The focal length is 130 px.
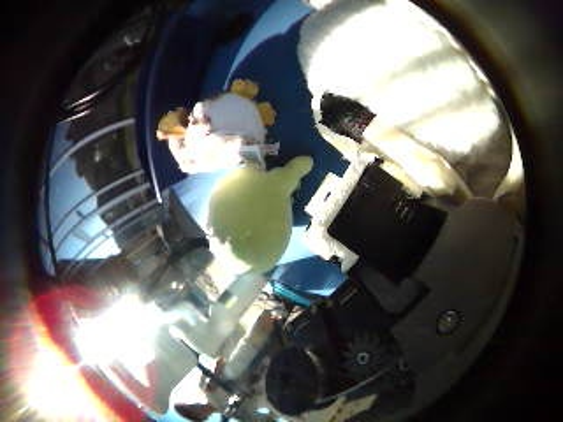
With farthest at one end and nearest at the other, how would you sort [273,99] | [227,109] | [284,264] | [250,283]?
[250,283] → [284,264] → [273,99] → [227,109]

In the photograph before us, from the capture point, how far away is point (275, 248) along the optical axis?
0.410ft

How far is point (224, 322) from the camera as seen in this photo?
27.8cm

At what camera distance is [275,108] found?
0.135 meters

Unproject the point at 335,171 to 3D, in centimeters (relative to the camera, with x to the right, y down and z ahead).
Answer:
(5.9, -4.0, 13.8)

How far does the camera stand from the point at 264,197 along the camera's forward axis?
0.118 m

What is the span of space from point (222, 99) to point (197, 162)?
0.279 feet

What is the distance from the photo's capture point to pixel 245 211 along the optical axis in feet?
0.365

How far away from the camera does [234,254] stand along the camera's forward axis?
10.8 cm

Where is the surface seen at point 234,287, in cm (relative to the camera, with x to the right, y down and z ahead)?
(-13.9, 24.1, 35.6)

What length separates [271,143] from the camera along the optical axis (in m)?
0.159

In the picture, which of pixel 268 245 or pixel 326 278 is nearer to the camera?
pixel 268 245

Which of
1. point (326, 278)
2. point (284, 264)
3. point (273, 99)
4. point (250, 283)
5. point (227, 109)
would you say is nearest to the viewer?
point (227, 109)

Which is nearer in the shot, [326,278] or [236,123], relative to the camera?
[236,123]

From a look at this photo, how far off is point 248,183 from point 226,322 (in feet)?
1.303

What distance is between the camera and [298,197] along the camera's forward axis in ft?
0.584

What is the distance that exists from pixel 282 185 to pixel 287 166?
0.072ft

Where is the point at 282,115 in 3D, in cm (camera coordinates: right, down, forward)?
(0.2, -10.7, 13.5)

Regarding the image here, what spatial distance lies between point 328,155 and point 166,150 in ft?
0.924

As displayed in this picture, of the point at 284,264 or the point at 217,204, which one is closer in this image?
the point at 217,204

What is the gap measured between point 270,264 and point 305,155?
0.122 metres

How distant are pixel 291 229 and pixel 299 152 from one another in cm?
8.9

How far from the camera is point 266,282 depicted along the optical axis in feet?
1.335
